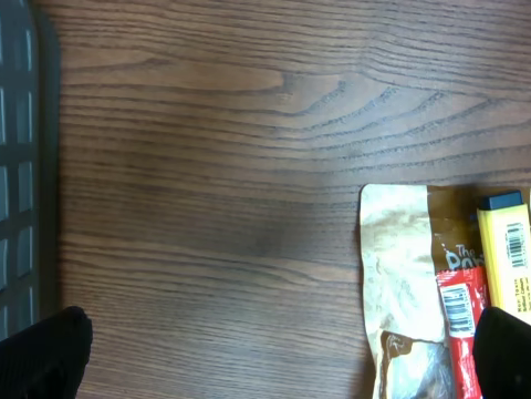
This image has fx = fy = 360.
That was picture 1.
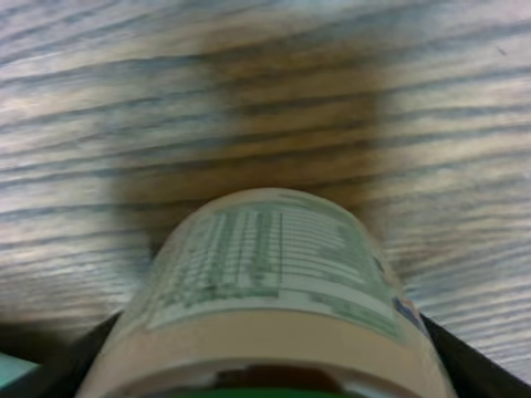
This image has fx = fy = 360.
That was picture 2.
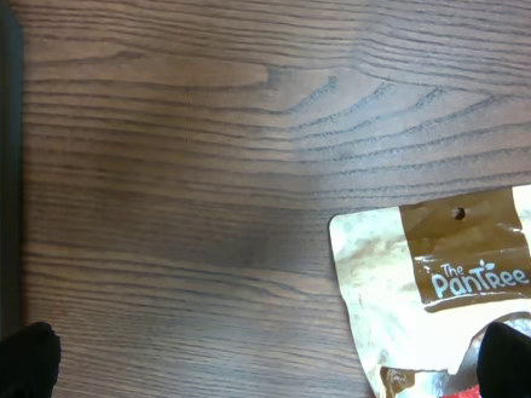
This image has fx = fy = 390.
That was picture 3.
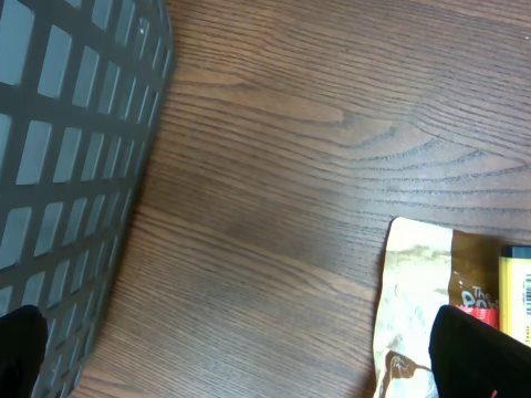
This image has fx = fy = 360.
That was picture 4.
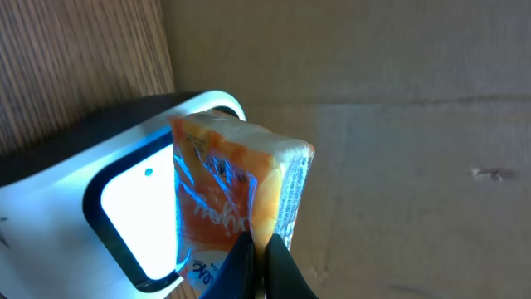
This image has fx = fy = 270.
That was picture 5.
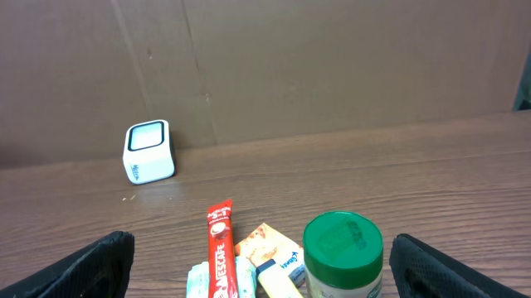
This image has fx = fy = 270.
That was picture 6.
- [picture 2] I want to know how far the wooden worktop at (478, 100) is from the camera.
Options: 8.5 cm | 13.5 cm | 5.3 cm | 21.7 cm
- 8.5 cm
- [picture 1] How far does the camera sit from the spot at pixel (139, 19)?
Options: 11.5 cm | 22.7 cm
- 22.7 cm
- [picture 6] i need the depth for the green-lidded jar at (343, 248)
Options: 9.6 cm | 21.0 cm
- 21.0 cm
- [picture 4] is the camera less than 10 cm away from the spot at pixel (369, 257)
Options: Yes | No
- No
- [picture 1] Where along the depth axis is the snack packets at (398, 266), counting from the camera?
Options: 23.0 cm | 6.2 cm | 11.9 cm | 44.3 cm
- 23.0 cm
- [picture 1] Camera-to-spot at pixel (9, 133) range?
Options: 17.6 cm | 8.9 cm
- 17.6 cm
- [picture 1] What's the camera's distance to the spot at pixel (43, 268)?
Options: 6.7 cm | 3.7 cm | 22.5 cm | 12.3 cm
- 22.5 cm
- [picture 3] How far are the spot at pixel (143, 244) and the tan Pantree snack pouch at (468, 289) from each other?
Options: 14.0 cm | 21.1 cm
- 21.1 cm
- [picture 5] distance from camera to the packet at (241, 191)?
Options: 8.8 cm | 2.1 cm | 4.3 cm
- 8.8 cm
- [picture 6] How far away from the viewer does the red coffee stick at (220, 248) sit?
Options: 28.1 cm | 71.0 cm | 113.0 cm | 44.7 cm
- 28.1 cm
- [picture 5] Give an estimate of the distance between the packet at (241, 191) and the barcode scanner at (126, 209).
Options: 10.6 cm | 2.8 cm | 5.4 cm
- 5.4 cm
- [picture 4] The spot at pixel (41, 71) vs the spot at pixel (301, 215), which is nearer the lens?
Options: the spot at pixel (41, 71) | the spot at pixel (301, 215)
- the spot at pixel (41, 71)
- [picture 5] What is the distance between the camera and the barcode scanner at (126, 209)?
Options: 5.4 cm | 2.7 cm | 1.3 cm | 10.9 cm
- 10.9 cm
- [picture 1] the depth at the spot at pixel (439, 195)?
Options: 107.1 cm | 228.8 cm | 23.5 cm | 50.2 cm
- 23.5 cm
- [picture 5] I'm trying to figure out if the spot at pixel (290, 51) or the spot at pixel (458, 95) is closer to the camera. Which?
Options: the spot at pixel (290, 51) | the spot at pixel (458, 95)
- the spot at pixel (458, 95)
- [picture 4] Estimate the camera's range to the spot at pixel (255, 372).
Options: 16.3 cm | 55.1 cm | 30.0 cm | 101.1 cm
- 30.0 cm
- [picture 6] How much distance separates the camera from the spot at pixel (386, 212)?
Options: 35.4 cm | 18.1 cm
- 35.4 cm
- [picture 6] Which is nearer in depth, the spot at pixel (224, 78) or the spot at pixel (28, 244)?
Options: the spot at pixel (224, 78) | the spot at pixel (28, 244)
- the spot at pixel (28, 244)
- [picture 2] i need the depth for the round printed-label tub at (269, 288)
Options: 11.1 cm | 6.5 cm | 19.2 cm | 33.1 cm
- 6.5 cm
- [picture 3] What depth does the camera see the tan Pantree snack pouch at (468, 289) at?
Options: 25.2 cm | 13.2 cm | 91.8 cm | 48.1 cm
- 25.2 cm
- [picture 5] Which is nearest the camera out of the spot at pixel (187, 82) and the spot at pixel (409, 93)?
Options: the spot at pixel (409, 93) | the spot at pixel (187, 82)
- the spot at pixel (409, 93)
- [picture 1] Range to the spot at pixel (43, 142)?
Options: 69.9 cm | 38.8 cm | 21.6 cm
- 21.6 cm
